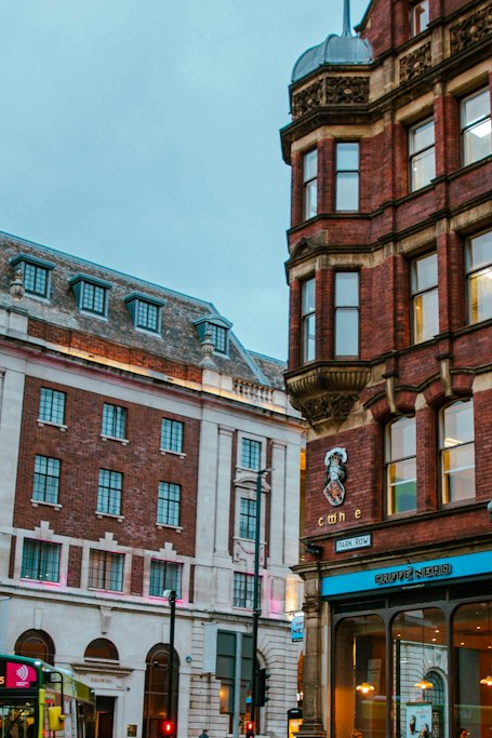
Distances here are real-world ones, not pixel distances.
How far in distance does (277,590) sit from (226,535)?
397 cm

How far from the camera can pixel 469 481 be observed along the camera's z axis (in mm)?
21184

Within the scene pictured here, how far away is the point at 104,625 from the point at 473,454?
1111 inches

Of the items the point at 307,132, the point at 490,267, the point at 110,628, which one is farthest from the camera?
the point at 110,628

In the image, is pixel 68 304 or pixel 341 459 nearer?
pixel 341 459

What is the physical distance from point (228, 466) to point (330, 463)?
2852 centimetres

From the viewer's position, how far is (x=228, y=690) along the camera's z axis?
49318mm

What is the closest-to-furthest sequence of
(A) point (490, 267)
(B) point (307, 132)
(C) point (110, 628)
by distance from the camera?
(A) point (490, 267) → (B) point (307, 132) → (C) point (110, 628)

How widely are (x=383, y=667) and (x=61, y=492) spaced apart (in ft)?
86.4

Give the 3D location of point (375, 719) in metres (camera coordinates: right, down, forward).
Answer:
(2.76, 7.45, 22.30)

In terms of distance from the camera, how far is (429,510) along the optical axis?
21.5 m

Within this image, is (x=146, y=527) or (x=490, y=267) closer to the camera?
(x=490, y=267)

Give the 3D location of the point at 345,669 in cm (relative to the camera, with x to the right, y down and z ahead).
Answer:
(219, 662, 2319)

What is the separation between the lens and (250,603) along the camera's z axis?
5152 centimetres

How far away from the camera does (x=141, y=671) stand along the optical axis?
1830 inches

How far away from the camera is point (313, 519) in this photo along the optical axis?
2464 centimetres

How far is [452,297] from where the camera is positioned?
22.5 meters

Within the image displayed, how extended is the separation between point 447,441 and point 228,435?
31.6 m

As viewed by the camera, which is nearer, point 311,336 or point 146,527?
point 311,336

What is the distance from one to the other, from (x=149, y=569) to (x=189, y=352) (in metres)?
11.9

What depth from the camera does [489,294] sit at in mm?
22068

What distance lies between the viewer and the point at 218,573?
50.7 metres

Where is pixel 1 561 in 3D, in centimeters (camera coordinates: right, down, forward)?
(-989, 781, 4324)
